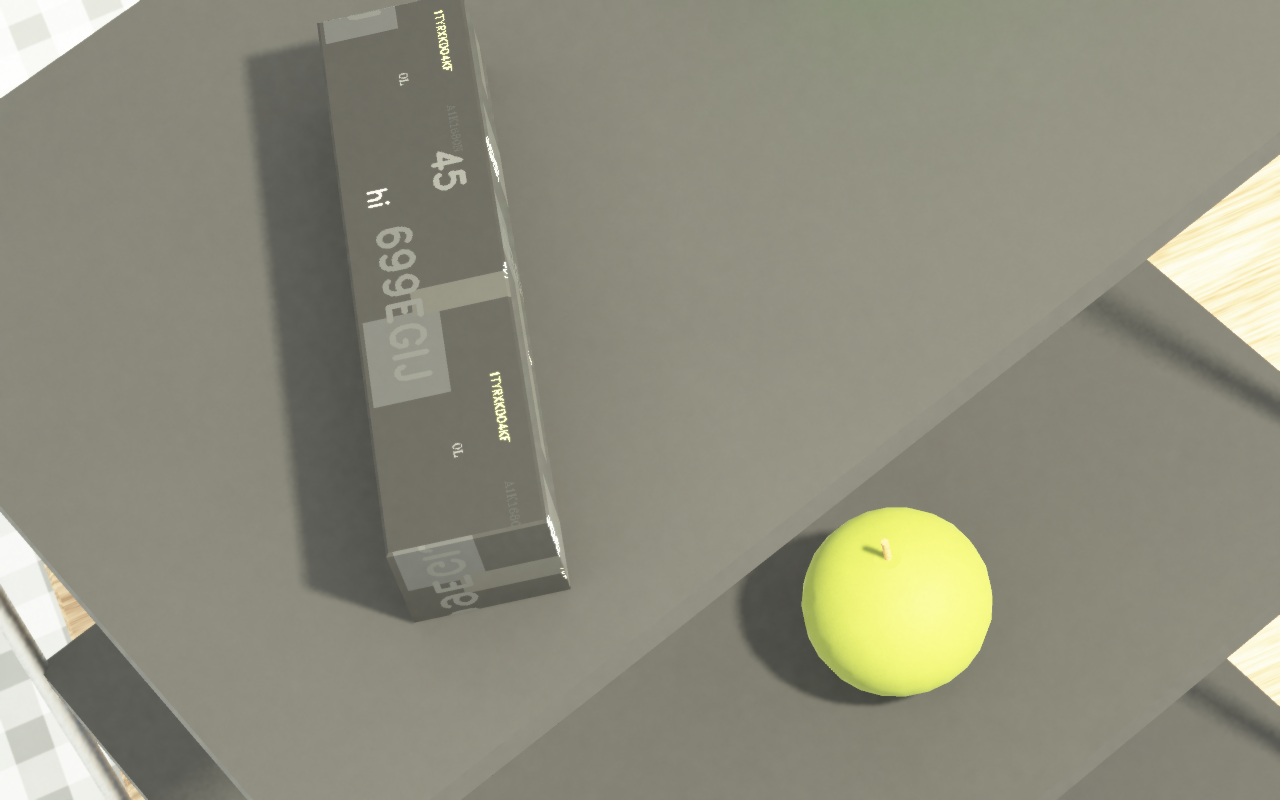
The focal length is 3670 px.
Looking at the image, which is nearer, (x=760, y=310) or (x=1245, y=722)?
(x=760, y=310)

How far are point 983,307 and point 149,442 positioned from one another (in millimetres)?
237

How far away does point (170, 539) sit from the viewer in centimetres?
101.5

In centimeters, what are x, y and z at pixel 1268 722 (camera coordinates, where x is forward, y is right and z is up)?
(150.2, 25.7, -13.2)

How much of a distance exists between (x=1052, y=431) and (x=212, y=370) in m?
0.364

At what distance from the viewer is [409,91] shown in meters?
1.041

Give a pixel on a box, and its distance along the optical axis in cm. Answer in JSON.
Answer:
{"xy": [439, 312], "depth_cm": 99.7}

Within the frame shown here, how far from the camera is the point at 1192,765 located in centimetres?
149.7

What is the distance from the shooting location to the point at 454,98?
1037mm

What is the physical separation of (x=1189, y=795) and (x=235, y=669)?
0.608m

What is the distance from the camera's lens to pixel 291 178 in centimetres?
107.7

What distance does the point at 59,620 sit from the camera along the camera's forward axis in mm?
2399

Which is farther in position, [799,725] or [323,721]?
[799,725]

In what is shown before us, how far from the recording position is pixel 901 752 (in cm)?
123.2

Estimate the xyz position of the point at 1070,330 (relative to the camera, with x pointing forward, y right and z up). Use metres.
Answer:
(1.313, 0.154, 0.025)

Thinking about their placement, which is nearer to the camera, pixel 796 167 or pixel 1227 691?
pixel 796 167

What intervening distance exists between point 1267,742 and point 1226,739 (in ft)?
0.054

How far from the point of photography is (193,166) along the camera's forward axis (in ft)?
3.562
